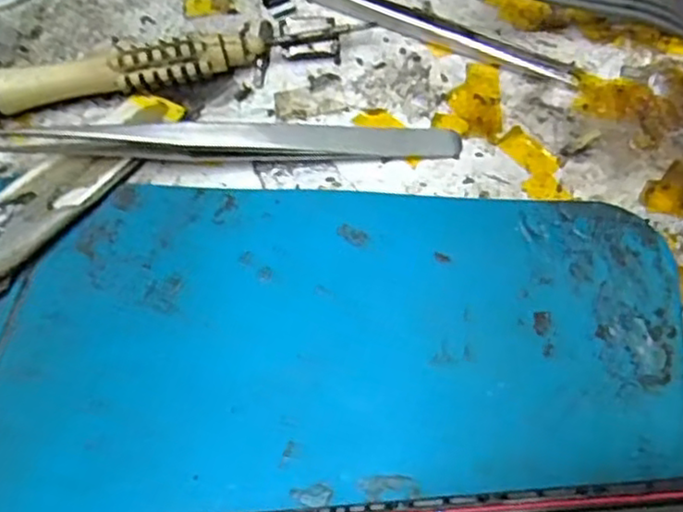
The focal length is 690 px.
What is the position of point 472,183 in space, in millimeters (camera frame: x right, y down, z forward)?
(38, -21, 191)

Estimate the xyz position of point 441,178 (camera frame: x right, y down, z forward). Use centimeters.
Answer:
(2.9, -2.2, 19.3)

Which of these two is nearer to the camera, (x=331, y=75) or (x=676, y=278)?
(x=676, y=278)

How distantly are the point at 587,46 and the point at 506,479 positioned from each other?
0.142m

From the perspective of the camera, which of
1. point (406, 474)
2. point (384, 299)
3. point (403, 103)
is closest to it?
point (406, 474)

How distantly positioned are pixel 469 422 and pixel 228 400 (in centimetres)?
5.6

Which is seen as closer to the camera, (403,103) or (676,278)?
(676,278)

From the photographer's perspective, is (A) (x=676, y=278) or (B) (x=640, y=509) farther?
(A) (x=676, y=278)

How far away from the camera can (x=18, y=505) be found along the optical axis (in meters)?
0.158

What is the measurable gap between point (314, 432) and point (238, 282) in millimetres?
44

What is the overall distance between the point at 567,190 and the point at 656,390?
0.060 meters

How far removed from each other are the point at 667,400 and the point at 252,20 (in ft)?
0.571

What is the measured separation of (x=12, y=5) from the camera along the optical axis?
9.64 inches

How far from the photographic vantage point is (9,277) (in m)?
0.183

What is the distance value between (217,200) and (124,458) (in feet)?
0.231

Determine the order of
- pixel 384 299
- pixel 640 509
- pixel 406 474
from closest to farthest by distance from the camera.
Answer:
pixel 640 509, pixel 406 474, pixel 384 299

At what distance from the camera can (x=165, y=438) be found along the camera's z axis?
0.534ft

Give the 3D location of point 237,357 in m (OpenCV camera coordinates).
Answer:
(-0.024, 0.024, 0.171)

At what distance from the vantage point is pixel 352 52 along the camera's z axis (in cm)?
22.3

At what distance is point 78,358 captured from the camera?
6.90 inches

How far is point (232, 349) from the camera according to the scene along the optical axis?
0.566 ft

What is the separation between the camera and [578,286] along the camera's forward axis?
0.171m

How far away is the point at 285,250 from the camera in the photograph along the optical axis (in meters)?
0.184
